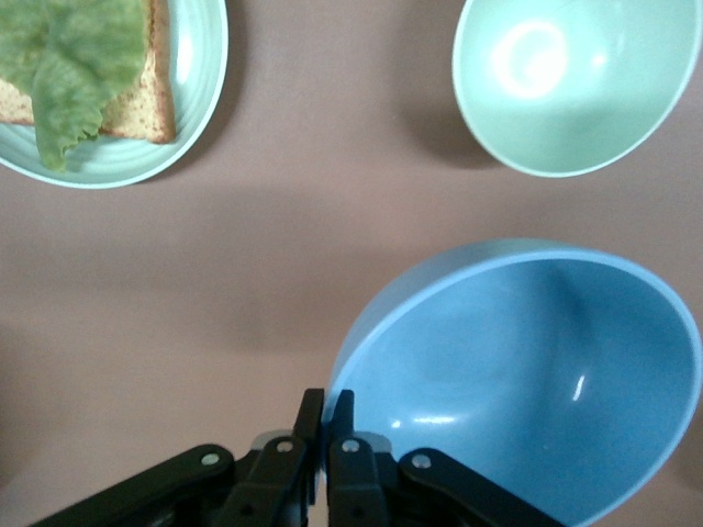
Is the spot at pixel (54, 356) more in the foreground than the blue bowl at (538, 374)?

No

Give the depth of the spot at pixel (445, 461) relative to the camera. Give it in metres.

Maybe 0.11 m.

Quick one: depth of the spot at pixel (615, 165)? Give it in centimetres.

That's 31 cm.

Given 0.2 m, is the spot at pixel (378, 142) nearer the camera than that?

No

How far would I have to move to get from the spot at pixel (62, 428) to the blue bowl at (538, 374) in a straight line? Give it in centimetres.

Approximately 42 cm.

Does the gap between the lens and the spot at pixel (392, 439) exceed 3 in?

Yes

